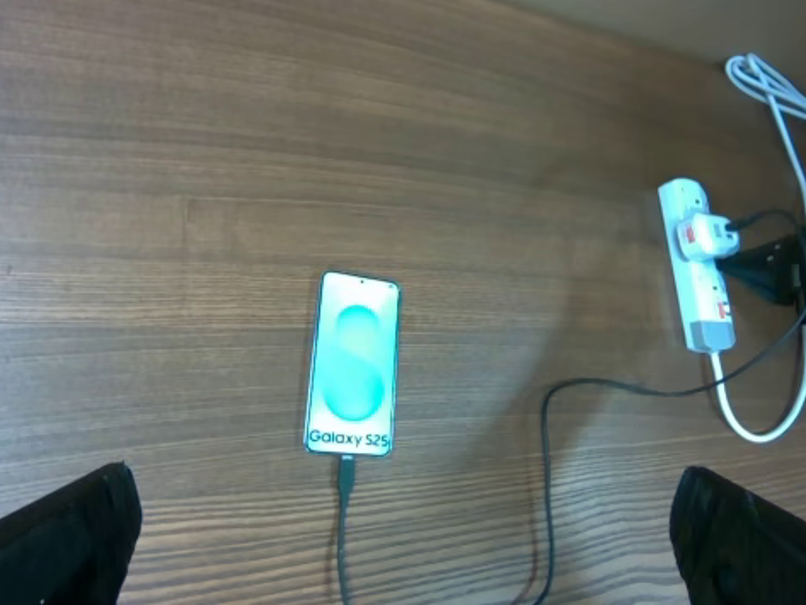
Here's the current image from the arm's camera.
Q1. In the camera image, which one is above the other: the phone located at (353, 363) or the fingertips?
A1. The phone located at (353, 363) appears above the fingertips in the camera image.

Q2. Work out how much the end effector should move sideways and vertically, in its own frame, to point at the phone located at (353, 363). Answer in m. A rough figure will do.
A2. The in-plane displacement from the gripper axis to the phone located at (353, 363) amounts to 0.05 metres left and 0.17 metres down.

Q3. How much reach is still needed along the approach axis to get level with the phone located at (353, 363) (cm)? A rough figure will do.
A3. Counting only the direction the gripper points, the phone located at (353, 363) is ahead of the jaw tips by 30 centimetres.

